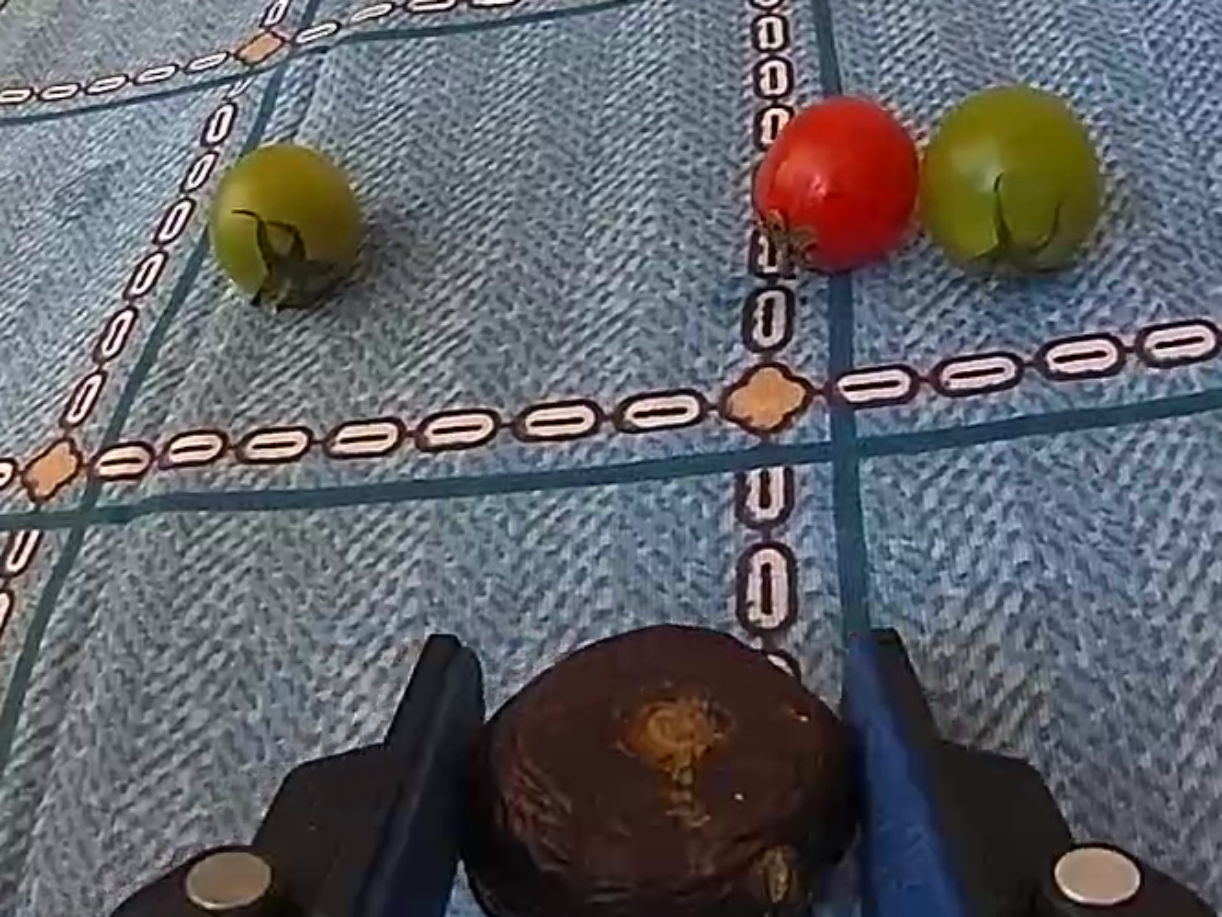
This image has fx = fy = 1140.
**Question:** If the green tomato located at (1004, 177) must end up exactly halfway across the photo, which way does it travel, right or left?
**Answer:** left

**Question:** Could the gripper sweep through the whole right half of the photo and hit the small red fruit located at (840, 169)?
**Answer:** yes

